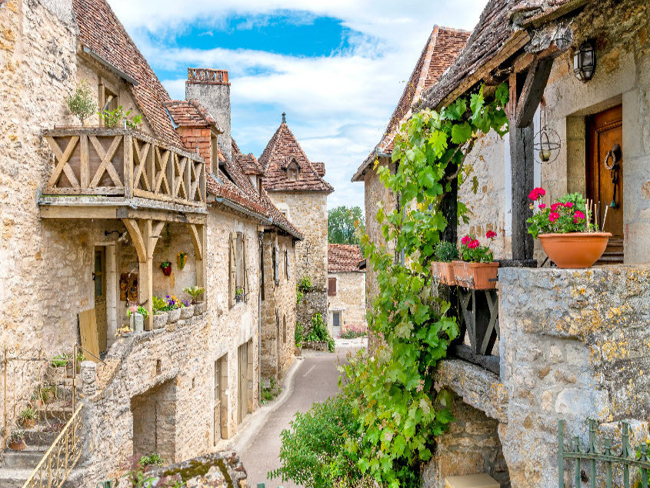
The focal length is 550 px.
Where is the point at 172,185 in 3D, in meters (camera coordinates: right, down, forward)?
(-2.69, -1.03, 9.68)

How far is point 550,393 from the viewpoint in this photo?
11.8 ft

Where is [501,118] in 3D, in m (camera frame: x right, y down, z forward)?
(1.58, -1.13, 4.87)

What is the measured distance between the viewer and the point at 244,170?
18.8m

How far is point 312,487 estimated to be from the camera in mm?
7840

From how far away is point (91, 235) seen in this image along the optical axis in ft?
31.0

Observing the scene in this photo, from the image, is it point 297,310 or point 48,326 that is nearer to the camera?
point 48,326

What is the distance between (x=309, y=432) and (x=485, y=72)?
18.7 feet

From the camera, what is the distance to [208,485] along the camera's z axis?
3591 mm

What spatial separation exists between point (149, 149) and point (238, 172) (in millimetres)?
9002

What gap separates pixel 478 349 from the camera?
4.95 meters

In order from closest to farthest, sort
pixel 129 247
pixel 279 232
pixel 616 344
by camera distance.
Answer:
1. pixel 616 344
2. pixel 129 247
3. pixel 279 232

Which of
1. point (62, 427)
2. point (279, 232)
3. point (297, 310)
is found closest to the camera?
point (62, 427)

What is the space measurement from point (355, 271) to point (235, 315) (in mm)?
19775

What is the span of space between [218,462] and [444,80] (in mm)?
4784

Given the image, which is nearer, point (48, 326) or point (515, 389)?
point (515, 389)

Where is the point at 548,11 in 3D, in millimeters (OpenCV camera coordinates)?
(1386, -1440, 3376)

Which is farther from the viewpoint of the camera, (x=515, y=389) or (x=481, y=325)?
(x=481, y=325)

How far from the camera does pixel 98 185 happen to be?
26.7 ft

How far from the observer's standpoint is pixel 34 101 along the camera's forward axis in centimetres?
796

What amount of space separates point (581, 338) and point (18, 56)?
7.77 metres

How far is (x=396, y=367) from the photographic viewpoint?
5.38 metres

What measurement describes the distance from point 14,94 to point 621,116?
737 cm
